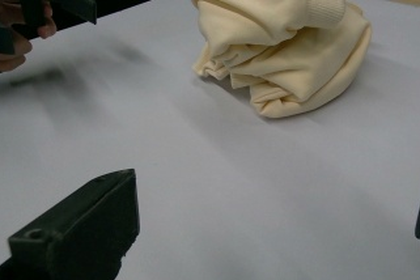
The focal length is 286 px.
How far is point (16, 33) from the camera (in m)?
0.315
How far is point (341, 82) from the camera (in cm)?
22.5
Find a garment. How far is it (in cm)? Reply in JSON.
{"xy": [292, 55], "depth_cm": 20.1}
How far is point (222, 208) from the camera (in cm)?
17.8
